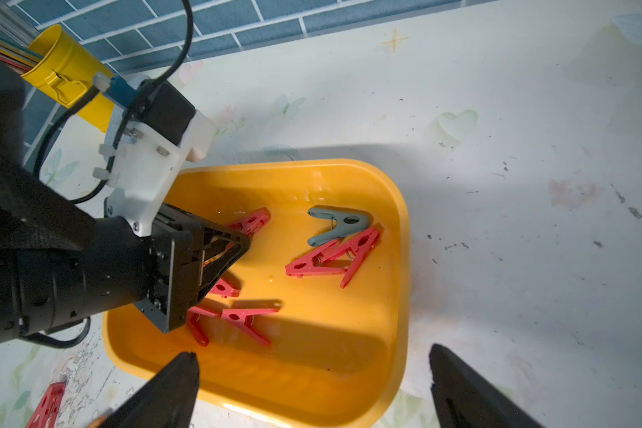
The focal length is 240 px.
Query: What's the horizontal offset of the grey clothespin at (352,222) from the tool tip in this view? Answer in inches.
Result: right: 1.6 in
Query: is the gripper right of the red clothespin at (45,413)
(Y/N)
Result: Y
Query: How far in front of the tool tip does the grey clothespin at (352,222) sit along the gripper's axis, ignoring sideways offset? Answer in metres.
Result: around 0.140 m
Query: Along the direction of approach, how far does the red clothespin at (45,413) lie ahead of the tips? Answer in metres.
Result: around 0.086 m
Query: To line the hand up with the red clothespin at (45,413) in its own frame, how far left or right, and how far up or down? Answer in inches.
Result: left: 11.6 in and down: 8.3 in
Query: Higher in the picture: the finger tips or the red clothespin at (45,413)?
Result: the finger tips
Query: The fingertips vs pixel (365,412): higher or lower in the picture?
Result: higher
